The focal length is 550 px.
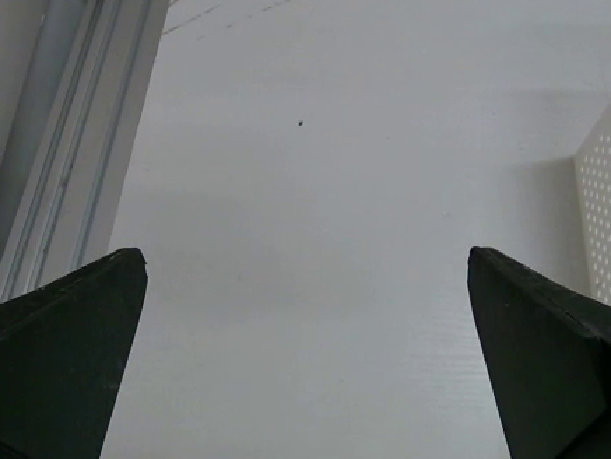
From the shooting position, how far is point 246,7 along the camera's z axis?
0.481m

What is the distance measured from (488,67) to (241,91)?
0.203 metres

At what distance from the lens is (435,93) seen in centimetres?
42.8

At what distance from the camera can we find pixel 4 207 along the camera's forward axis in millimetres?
493

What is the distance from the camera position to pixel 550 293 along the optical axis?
0.339 feet

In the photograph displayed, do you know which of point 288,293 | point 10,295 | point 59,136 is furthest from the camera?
point 59,136

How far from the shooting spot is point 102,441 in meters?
0.125

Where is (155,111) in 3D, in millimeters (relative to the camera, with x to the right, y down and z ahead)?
(-122, -97, 447)

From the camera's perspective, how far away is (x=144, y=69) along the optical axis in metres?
0.480

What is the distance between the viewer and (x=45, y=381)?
0.328 ft

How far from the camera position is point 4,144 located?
0.519 meters

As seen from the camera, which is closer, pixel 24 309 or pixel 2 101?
pixel 24 309

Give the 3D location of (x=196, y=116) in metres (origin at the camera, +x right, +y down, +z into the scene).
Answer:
(-0.088, -0.091, 0.441)

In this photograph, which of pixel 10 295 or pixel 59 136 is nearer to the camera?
pixel 10 295

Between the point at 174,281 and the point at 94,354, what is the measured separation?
27.4 centimetres

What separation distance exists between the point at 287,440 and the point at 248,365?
2.05 inches

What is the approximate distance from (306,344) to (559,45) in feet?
1.036

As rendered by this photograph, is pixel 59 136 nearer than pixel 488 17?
No

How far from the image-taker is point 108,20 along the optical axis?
51.3cm

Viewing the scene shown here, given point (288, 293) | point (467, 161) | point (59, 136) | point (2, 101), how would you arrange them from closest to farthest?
point (288, 293) < point (467, 161) < point (59, 136) < point (2, 101)

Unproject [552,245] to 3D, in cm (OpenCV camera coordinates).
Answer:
(17.1, 1.1, 37.2)

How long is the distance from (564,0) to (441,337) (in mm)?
314

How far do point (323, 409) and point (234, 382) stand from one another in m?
0.060
